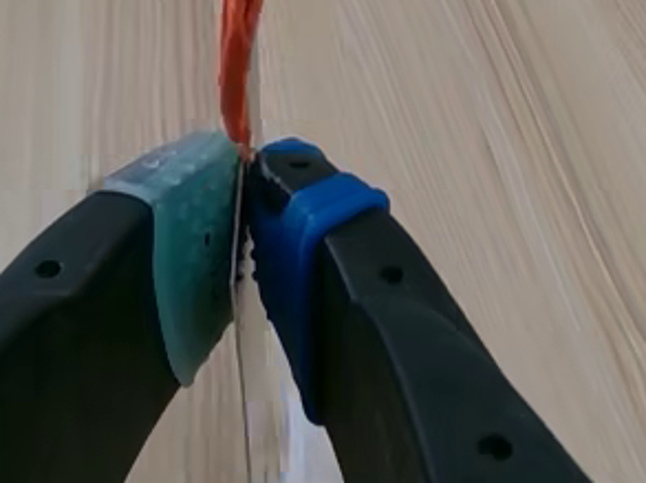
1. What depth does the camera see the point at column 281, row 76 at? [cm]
The point at column 281, row 76 sits about 50.5 cm away.
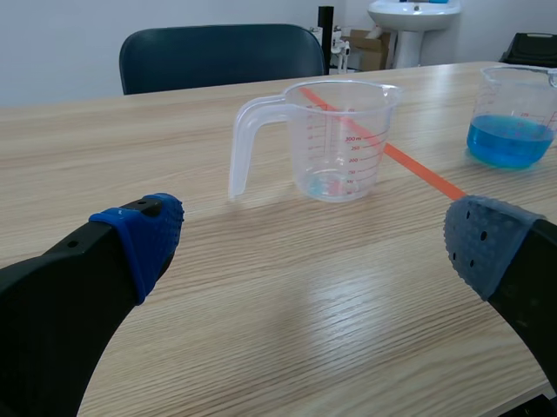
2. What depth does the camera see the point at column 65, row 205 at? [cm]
The point at column 65, row 205 sits about 29.8 cm away.
